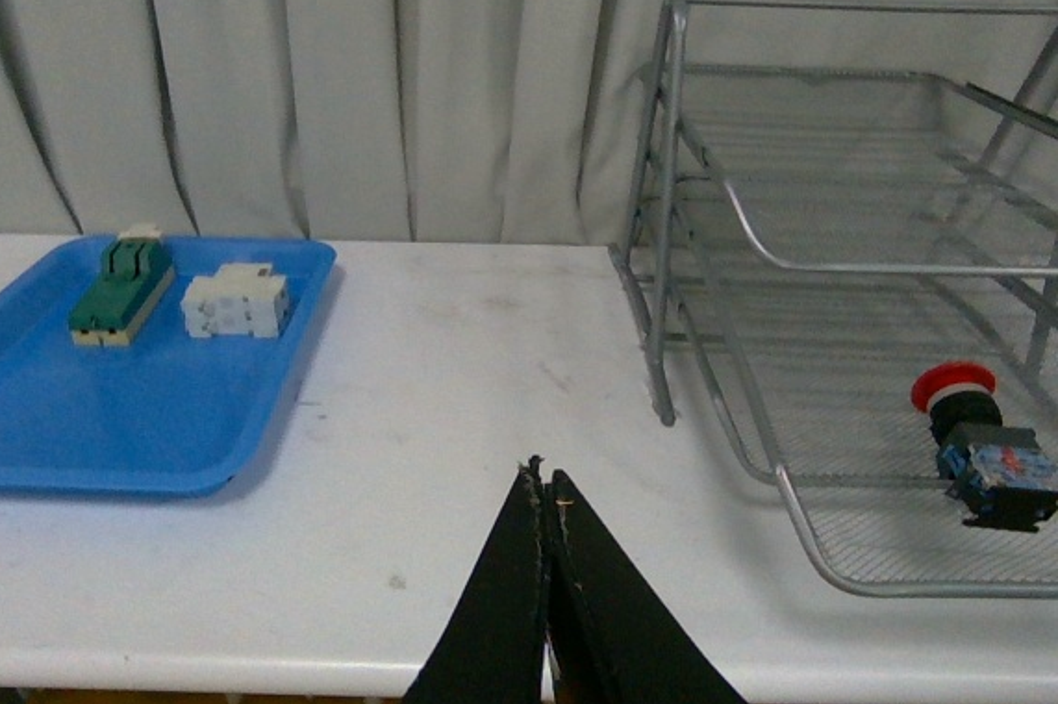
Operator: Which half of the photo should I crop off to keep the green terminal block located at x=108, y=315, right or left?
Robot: Right.
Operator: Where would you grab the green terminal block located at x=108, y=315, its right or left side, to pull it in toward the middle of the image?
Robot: Right.
